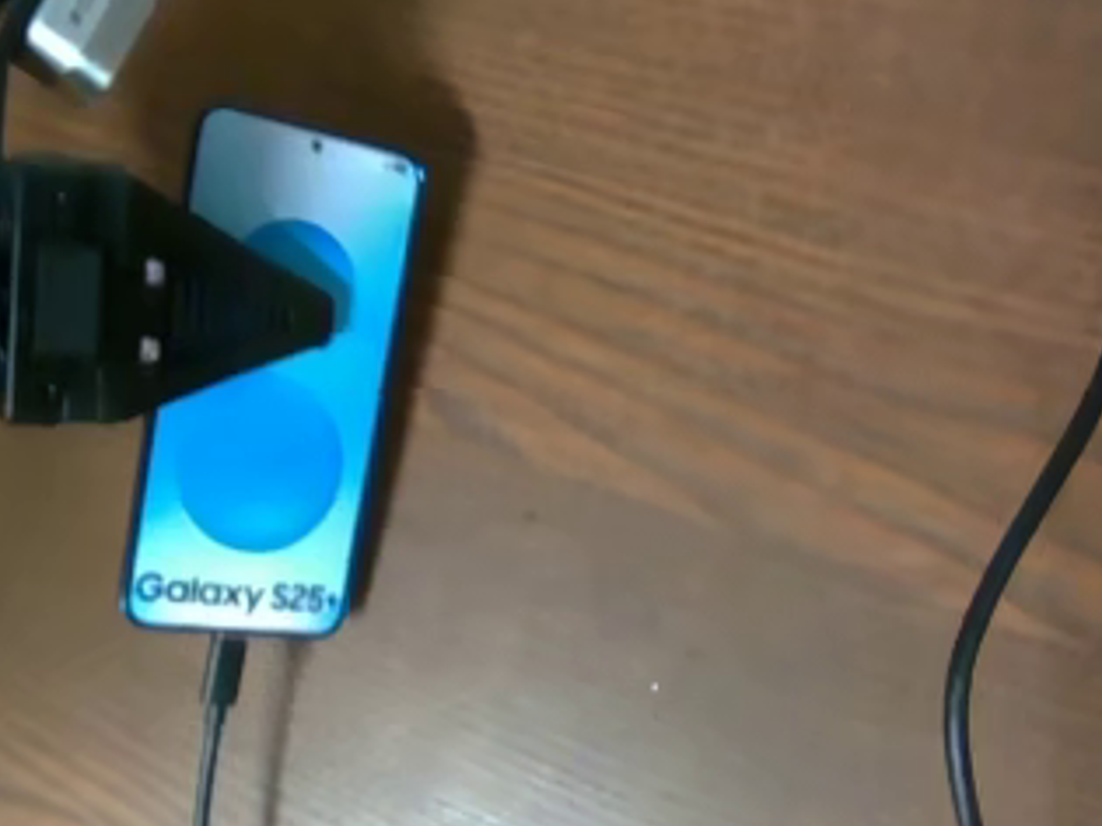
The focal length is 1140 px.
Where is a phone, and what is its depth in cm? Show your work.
Pixel: (260, 442)
Opposite edges: (231, 630), (315, 129)
Apparent size = √((315 - 231)² + (630 - 129)²) = 508 px
Actual size ≈ 15.7 cm
Distance from the camera = focal length × actual size / apparent size = 1140 × 15.7 / 508 = 35.2 cm
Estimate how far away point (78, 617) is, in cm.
43.3
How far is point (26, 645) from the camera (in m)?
0.442
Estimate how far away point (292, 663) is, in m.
0.401
